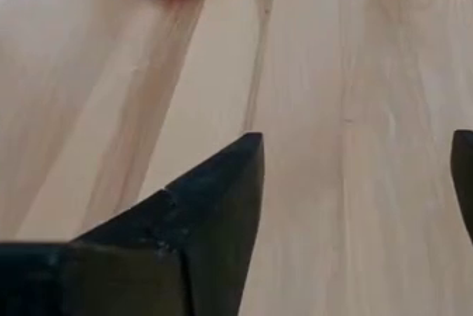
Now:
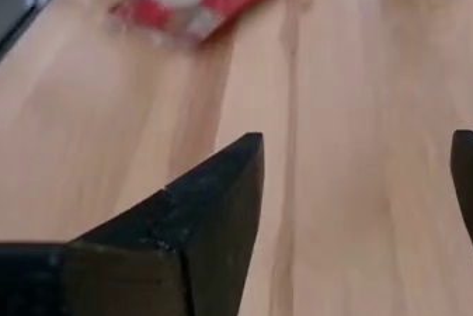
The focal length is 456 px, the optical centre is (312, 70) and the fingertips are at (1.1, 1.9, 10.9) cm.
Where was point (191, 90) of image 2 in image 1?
[155, 37]
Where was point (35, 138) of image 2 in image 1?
out of view
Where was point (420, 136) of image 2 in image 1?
[382, 111]
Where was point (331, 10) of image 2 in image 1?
out of view
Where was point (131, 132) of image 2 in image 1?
[86, 74]
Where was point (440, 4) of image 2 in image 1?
out of view
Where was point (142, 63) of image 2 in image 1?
[106, 5]
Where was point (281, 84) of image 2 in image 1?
[249, 42]
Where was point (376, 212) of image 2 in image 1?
[328, 183]
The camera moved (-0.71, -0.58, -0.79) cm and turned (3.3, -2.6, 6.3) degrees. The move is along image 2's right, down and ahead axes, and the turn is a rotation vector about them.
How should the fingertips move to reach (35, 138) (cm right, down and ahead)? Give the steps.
In image 1: out of view, so can't triangulate
Depth by eye ≈ 27.3 cm
Right of the camera = (x - centre x) × depth / focal length = (35 - 312) × 27.3 / 456 = -16.6 cm
Down from the camera = (y - centre y) × depth / focal length = (138 - 70) × 27.3 / 456 = 4.1 cm
Offset = (right, down, depth) - fingertips = (-16.6, 4.1, 27.3) - (1.1, 1.9, 10.9) = (-17.7, 2.2, 16.4) cm
Between the fingers? no
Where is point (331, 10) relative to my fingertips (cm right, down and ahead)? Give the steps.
In image 1: out of view, so can't triangulate
Depth by eye ≈ 34.7 cm
Right of the camera = (x - centre x) × depth / focal length = (331 - 312) × 34.7 / 456 = 1.4 cm
Down from the camera = (y - centre y) × depth / focal length = (10 - 70) × 34.7 / 456 = -4.6 cm
Offset = (right, down, depth) - fingertips = (1.4, -4.6, 34.7) - (1.1, 1.9, 10.9) = (0.3, -6.5, 23.8) cm
Between the fingers? no
